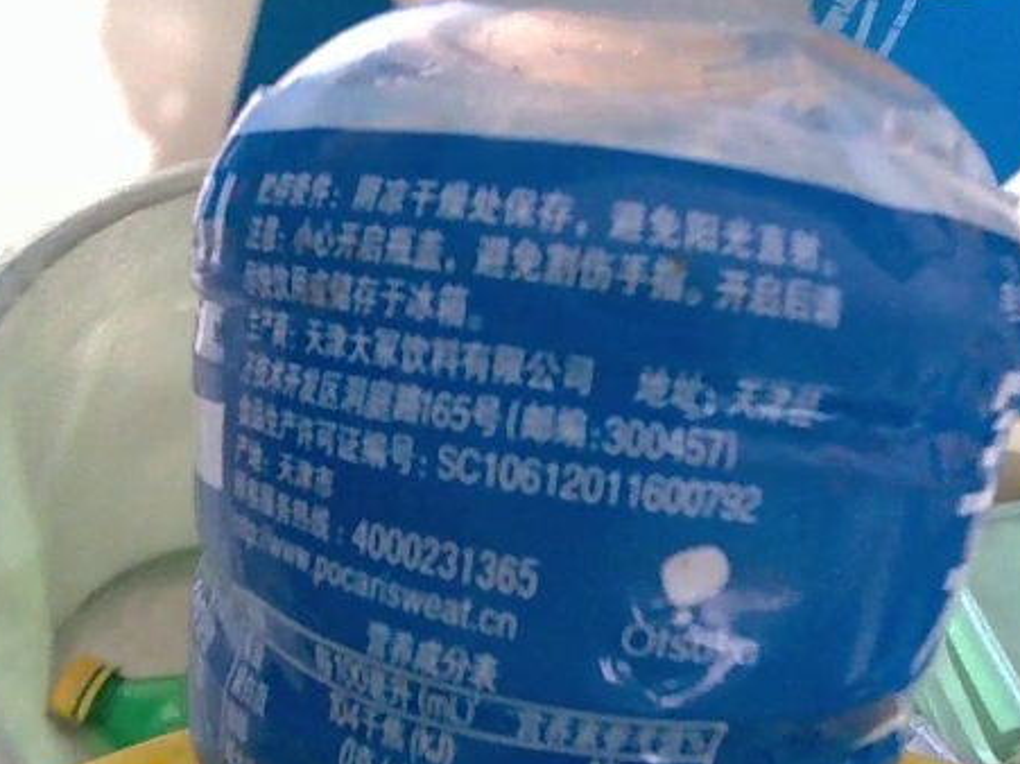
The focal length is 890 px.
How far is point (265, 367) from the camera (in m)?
0.063
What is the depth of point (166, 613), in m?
0.487
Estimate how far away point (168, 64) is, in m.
0.390
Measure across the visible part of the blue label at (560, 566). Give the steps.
Actual span ≈ 5.6 cm
Opposite edges: (207, 544), (950, 591)
Span in pixels = sqrt((950 - 207)^2 + (591 - 544)^2) = 744 px
